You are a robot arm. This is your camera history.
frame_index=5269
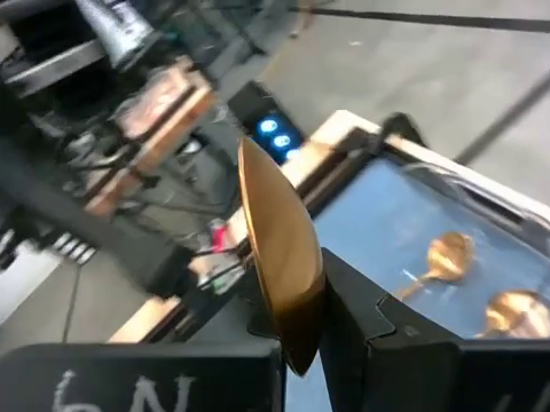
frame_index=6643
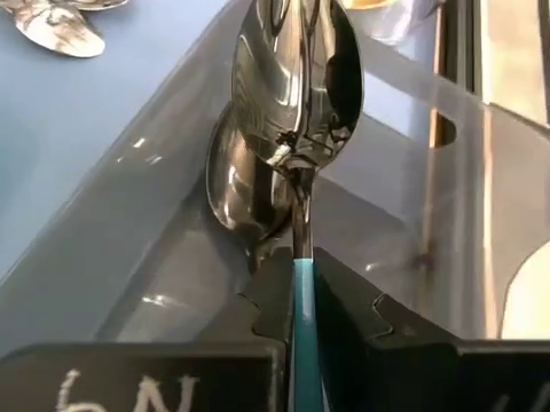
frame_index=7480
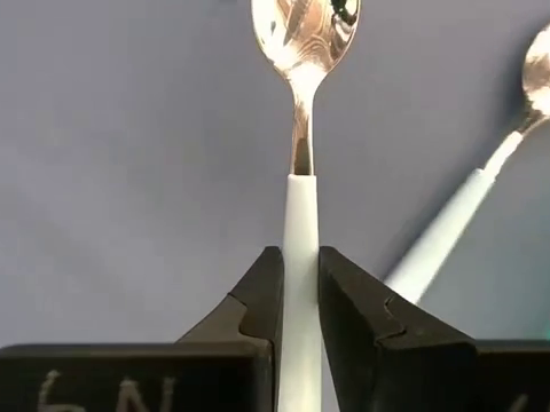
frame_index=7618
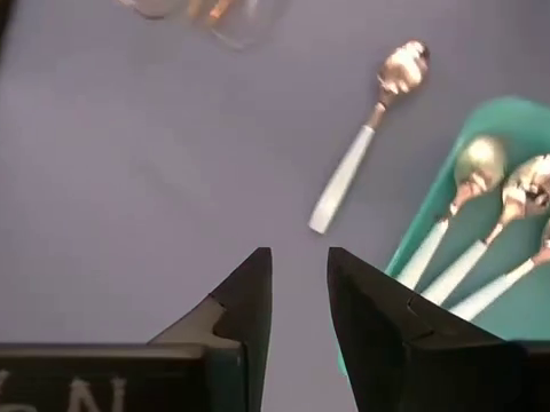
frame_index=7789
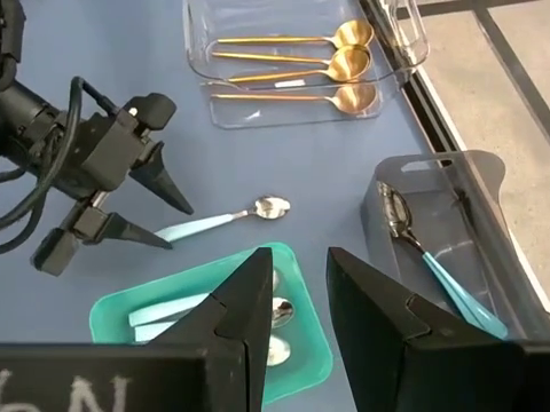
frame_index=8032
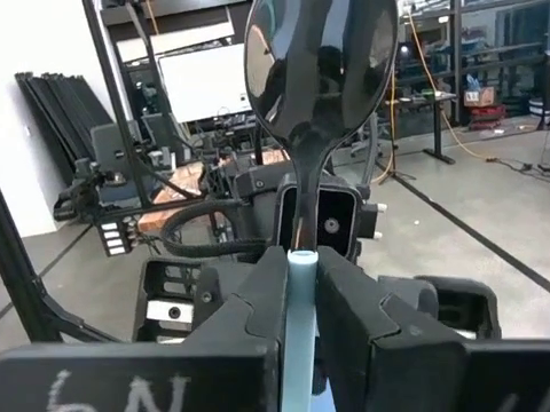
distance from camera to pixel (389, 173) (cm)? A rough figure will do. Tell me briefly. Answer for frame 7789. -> Approximately 39 cm.
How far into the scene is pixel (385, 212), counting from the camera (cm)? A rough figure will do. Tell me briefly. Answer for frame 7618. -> About 28 cm.
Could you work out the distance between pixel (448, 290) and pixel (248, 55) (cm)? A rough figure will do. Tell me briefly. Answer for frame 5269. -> About 442 cm, straight-line.
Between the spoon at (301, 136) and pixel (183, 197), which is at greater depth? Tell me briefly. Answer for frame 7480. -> Farther: pixel (183, 197)
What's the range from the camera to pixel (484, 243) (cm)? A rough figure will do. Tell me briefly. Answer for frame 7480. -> Around 16 cm.
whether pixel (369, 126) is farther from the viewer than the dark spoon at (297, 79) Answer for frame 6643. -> Yep.
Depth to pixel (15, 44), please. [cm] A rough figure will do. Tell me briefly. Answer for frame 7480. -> Pixel (15, 44) sits about 16 cm away.
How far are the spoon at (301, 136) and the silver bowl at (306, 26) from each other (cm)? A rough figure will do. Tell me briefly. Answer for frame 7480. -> Best guess: 3 cm.
